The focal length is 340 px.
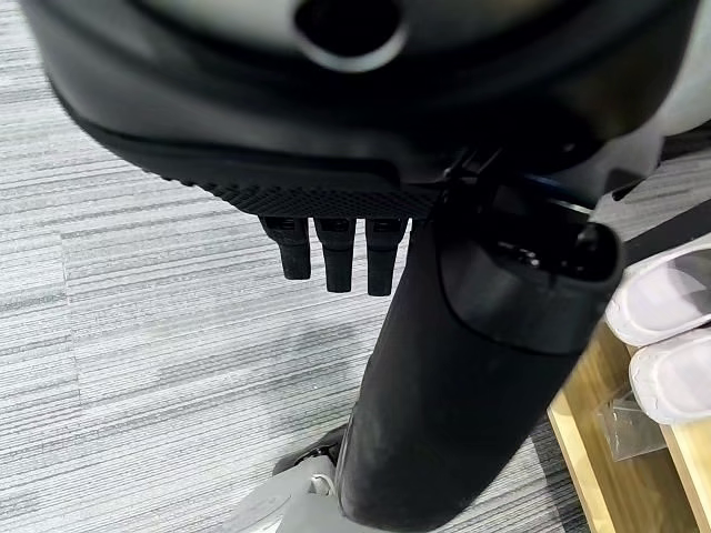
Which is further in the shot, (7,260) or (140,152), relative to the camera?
(7,260)

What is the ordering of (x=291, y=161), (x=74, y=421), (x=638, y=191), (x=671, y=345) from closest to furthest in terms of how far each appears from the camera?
(x=291, y=161), (x=671, y=345), (x=74, y=421), (x=638, y=191)

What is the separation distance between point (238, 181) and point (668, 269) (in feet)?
1.462

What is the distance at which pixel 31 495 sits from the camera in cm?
45.7

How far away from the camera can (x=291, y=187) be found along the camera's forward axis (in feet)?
0.217

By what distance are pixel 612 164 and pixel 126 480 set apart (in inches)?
25.91

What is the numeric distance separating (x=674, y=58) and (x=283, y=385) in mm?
568

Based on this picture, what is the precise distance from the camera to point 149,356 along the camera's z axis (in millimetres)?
524

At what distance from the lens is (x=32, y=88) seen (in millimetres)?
599

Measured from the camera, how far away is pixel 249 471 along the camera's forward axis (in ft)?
1.663

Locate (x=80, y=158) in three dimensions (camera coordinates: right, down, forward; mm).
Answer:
(-507, -211, 580)

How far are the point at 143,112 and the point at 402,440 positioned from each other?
68 millimetres

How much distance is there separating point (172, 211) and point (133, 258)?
0.326ft

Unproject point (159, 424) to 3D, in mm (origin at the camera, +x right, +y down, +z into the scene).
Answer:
(-319, 218, 504)

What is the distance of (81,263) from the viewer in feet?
1.773

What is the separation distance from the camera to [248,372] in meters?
0.539

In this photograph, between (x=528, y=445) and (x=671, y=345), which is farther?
(x=528, y=445)

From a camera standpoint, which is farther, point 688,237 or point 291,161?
point 688,237

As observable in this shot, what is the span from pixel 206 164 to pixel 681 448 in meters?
0.484

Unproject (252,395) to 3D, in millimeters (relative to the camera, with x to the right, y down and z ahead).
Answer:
(-189, 184, 532)

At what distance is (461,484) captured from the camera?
0.064 meters

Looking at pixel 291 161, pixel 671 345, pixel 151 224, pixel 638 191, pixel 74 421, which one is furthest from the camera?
pixel 638 191

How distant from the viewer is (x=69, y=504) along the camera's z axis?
463mm
